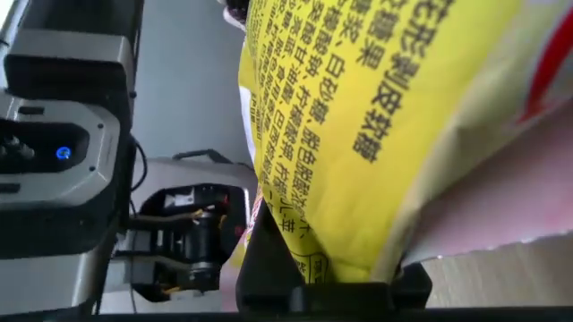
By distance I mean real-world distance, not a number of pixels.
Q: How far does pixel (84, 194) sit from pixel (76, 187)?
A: 13 millimetres.
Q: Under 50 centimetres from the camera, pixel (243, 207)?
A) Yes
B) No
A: B) No
